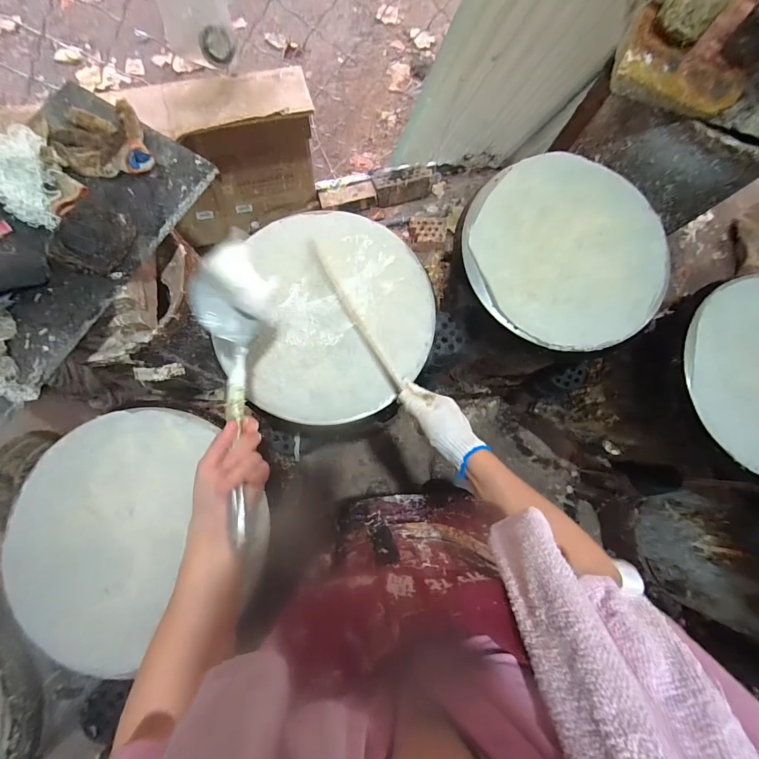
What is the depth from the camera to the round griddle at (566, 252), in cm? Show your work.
Edge pixels: (460, 250), (669, 250)
Physical size across the line of sight ≈ 38.8 cm
Size in the image = 669 − 460 = 209 px
Focal length ≈ 370 px
Distance from the camera = focal length × physical size ÷ size in the image = 370 × 38.8 ÷ 209 = 68.7 cm
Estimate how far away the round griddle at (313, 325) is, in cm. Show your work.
Edge pixels: (336, 211), (336, 426)
Physical size across the line of sight ≈ 37.7 cm
Size in the image = 426 − 211 = 215 px
Distance from the camera = focal length × physical size ÷ size in the image = 370 × 37.7 ÷ 215 = 64.9 cm
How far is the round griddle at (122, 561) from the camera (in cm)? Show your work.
Edge pixels: (153, 408), (76, 673)
Physical size across the line of sight ≈ 42.2 cm
Size in the image = √((153 − 76)² + (673 − 408)²) = 276 px
Distance from the camera = focal length × physical size ÷ size in the image = 370 × 42.2 ÷ 276 = 56.6 cm
